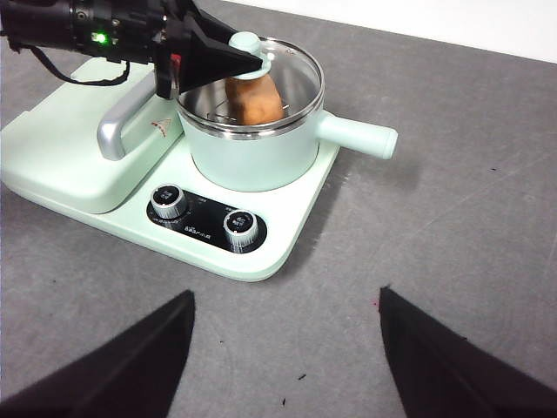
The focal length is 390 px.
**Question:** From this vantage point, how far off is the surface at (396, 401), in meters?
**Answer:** It's roughly 0.353 m from the lens.

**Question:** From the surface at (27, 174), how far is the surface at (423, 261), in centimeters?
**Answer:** Roughly 43.5 cm in a straight line.

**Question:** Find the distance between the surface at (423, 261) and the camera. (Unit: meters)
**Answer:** Around 0.439 m.

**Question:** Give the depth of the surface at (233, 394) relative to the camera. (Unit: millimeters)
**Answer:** It's roughly 358 mm from the lens.

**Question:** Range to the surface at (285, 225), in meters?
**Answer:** Somewhere near 0.404 m.

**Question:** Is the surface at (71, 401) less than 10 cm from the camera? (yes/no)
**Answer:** Yes.

